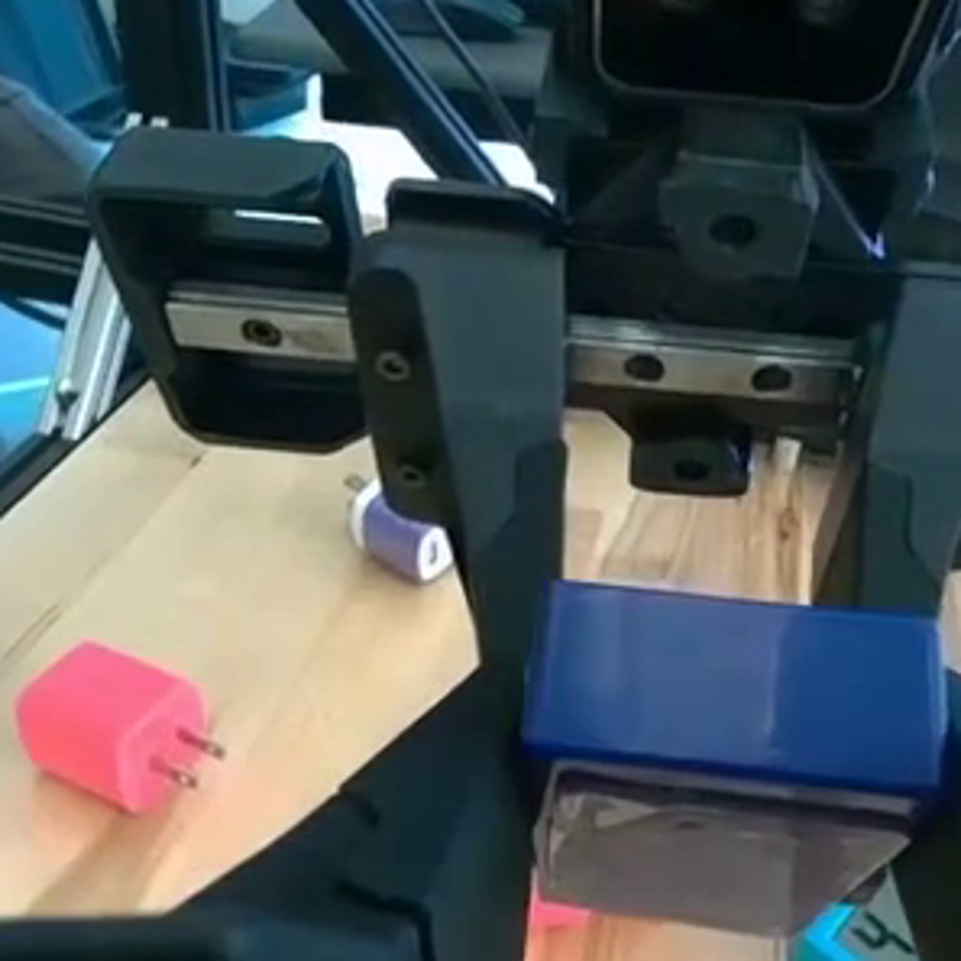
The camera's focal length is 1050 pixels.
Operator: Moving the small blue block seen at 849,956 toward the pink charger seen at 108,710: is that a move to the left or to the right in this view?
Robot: Left.
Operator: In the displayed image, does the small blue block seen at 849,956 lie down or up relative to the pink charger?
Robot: Down.
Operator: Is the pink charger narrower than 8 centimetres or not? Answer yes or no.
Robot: Yes.
